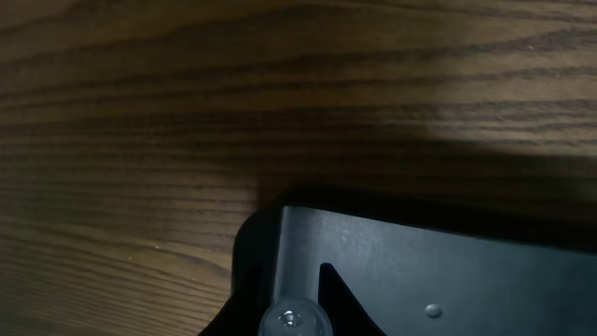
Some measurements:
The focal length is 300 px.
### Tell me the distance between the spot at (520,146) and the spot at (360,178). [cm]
Looks like 6.5 cm.

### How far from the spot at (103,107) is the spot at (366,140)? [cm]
Approximately 12.3 cm.

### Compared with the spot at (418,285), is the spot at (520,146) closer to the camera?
yep

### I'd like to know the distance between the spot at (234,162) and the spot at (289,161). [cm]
Approximately 2.6 cm.

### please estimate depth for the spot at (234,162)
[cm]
The spot at (234,162) sits about 14.1 cm away.

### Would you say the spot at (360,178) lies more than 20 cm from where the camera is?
nope

